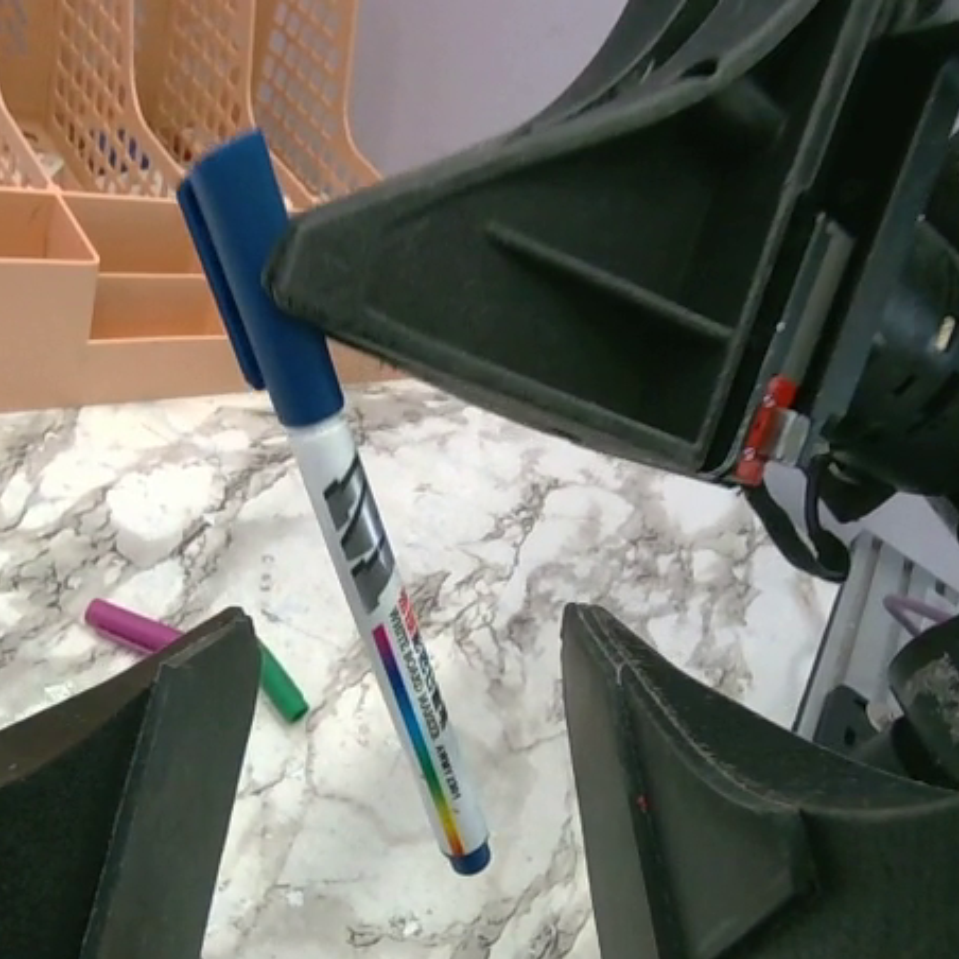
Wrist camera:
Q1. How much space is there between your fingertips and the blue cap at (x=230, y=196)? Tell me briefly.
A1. Estimated at 76 mm.

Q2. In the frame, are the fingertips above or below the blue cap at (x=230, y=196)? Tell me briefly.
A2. The fingertips appear below the blue cap at (x=230, y=196) in the frame.

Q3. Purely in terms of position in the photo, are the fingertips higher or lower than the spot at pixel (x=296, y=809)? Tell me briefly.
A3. In the photo, the fingertips appear higher than the spot at pixel (x=296, y=809).

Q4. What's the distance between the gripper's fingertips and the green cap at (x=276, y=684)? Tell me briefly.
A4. It measures 226 mm.

